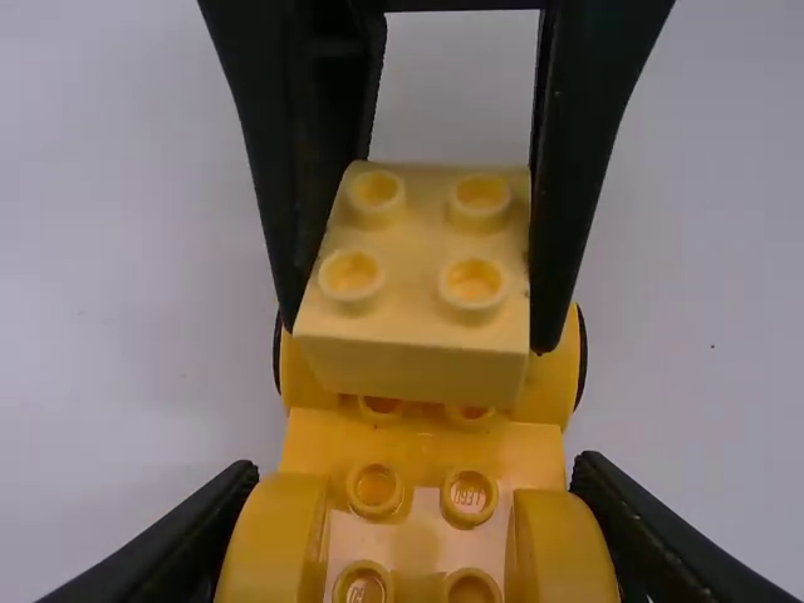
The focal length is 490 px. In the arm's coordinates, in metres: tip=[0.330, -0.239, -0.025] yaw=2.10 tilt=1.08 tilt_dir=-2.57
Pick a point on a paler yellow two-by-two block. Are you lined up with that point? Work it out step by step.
Paler yellow two-by-two block: at (413, 282)
Spot straight below the gripper: (415, 484)
Error right in the picture ≈ 0.003 m
Error up in the picture ≈ 0.018 m
Picture right, in the arm's axes = (cos(yaw), sin(yaw)) = (cos(2.10), sin(2.10)) = (-0.505, 0.863)
Picture up, in the arm's axes = (-sin(yaw), cos(yaw)) = (-0.863, -0.505)
Move = error right × picture right + error up × picture up = 0.003 × (-0.505, 0.863) + 0.018 × (-0.863, -0.505) = (-0.017, -0.007) m
Target = tip + move = (0.330, -0.239) + (-0.017, -0.007) = (0.313, -0.246) m
Length of the move = √((-0.017)² + (-0.007)²) = 0.018 m
Lined up (within 0.02 m)? 0.018 < 0.02, so yes
